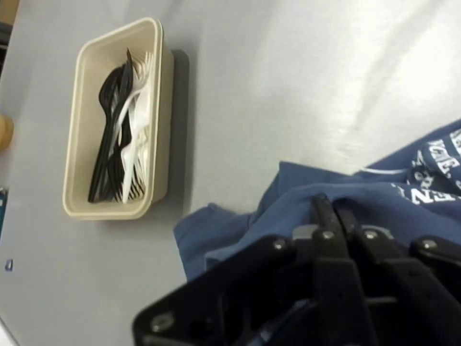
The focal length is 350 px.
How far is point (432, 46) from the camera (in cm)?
27.6
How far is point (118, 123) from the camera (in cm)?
43.2
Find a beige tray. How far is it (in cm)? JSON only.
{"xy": [87, 105], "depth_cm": 45.5}
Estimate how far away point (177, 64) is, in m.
0.424
